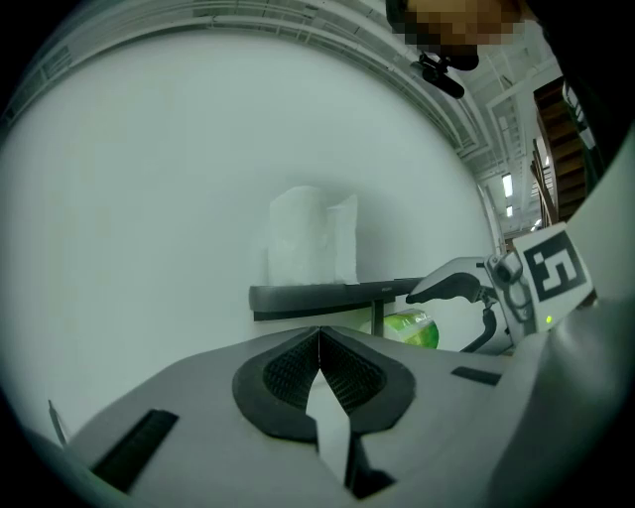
distance camera to pixel (191, 321) (cm) = 15.1
the white roll camera distance (cm) = 14.1
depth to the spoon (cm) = not in the image
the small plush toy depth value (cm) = not in the image
